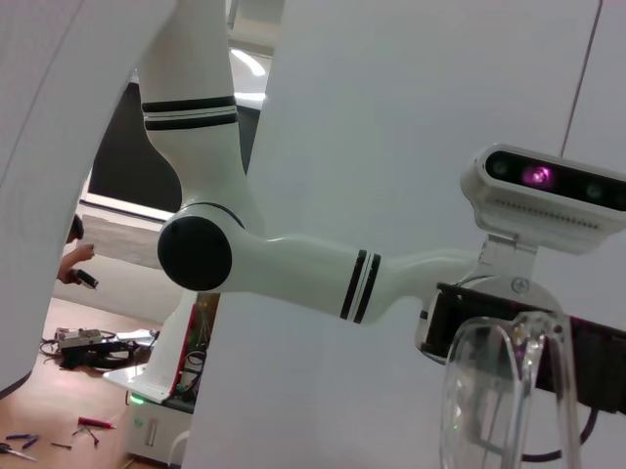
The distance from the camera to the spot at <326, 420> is 721 mm.
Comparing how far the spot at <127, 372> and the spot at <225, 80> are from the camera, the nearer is the spot at <225, 80>.
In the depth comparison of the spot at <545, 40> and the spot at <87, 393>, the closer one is the spot at <545, 40>.
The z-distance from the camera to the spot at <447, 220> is 680 mm.
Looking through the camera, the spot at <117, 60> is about 276 mm away.
